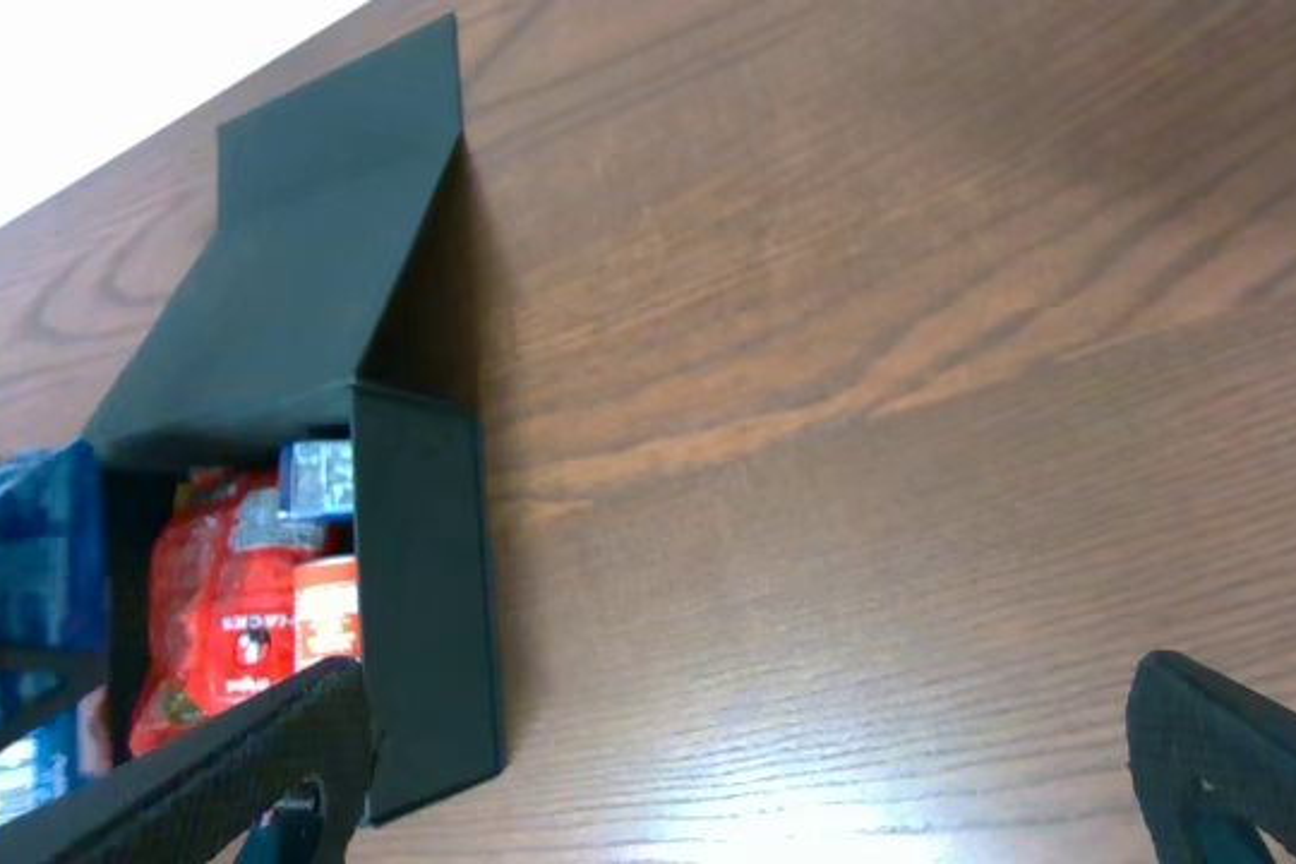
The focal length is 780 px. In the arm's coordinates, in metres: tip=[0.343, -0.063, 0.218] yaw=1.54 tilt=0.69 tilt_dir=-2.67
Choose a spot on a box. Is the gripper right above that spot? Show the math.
Box: pixel (262, 361)
Where the gripper would land: (958, 610)
Offset right in the image ~ -0.316 m
Offset up in the image ~ 0.111 m
Image right, in the arm's axes = (cos(yaw), sin(yaw)) = (cos(1.54), sin(1.54)) = (0.031, 1.000)
Image up, in the arm's axes = (-sin(yaw), cos(yaw)) = (-1.000, 0.031)
Move = offset right * image right + offset up * image up = -0.316 * (0.031, 1.000) + 0.111 * (-1.000, 0.031) = (-0.121, -0.313) m
New position = tip + move = (0.343, -0.063) + (-0.121, -0.313) = (0.222, -0.376) m
Length of the move = sqrt((-0.121)**2 + (-0.313)**2) = 0.336 m
Lined up (within 0.02 m)? 0.336 >= 0.02, so no
